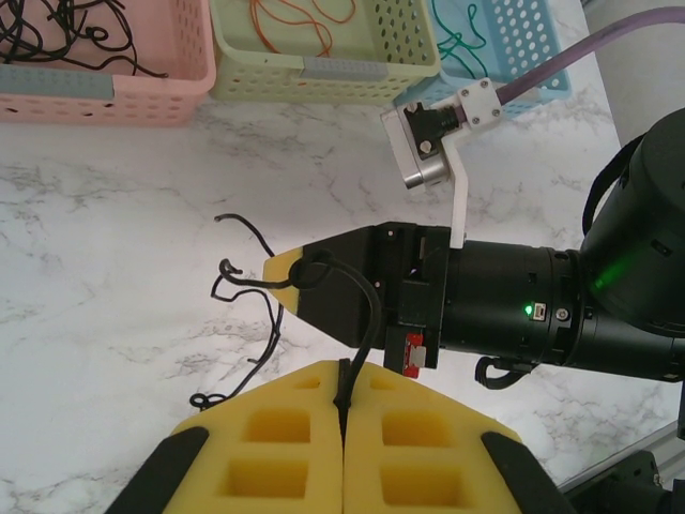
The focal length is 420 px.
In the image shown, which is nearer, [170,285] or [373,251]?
[373,251]

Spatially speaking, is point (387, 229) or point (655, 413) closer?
point (387, 229)

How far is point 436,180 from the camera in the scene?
0.202m

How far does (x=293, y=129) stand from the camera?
404mm

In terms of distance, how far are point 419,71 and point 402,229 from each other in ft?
0.811

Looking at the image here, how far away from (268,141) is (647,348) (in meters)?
0.326

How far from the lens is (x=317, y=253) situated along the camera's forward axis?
0.199m

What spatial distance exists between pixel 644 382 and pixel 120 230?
67.8cm

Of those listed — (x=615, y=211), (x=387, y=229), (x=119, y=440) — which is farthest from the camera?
(x=119, y=440)

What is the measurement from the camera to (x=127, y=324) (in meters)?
0.307

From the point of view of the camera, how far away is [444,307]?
0.185 meters

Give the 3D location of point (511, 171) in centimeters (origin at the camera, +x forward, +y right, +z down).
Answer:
(53.8, 22.0, -10.9)

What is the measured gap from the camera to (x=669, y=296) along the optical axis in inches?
5.14

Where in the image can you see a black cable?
(373, 317)

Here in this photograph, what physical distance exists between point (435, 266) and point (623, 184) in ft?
0.230

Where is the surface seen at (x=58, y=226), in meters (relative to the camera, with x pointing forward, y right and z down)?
(0.299, -0.204, -0.021)

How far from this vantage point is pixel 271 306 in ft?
1.177

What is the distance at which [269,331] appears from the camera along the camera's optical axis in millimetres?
354
